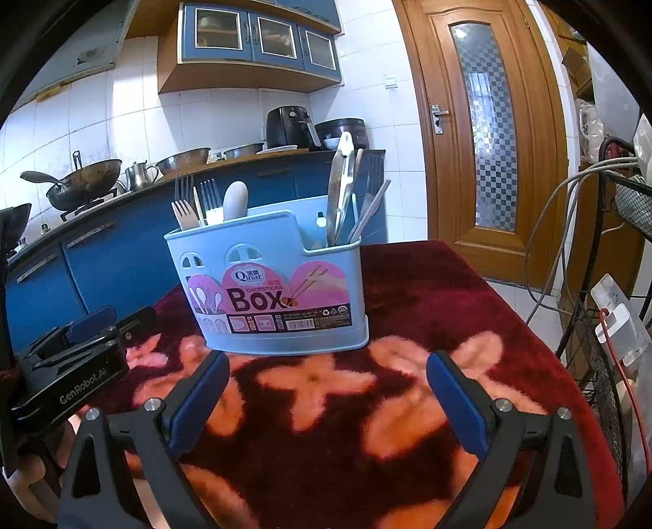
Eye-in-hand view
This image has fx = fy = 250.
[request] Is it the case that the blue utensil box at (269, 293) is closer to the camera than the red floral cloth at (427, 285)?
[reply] Yes
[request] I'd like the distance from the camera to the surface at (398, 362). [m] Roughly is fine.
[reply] I'd say 0.21 m.
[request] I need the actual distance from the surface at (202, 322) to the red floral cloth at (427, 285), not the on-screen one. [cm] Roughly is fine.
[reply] ~29 cm
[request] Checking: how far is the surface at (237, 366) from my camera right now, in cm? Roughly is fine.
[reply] Estimated at 23 cm.
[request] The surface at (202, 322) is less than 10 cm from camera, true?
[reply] No
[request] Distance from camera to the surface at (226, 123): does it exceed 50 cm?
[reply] Yes
